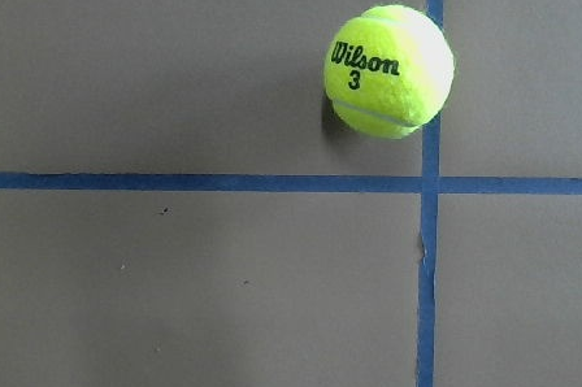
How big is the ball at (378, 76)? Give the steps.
Physical span ≈ 6.5 cm
Opposite edges: (330, 101), (446, 43)
Span in pixels = √((446 − 330)² + (101 − 43)²) = 130 px
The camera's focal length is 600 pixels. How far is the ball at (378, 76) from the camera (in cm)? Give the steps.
Distance from the camera = focal length × physical span ÷ span in pixels = 600 × 6.5 ÷ 130 = 30.0 cm
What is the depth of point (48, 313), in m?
0.362
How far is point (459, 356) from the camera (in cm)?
36.5
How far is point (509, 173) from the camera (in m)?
0.360
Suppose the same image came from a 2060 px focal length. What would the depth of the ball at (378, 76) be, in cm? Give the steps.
Distance from the camera = focal length × physical span ÷ span in pixels = 2060 × 6.5 ÷ 130 = 103.0 cm
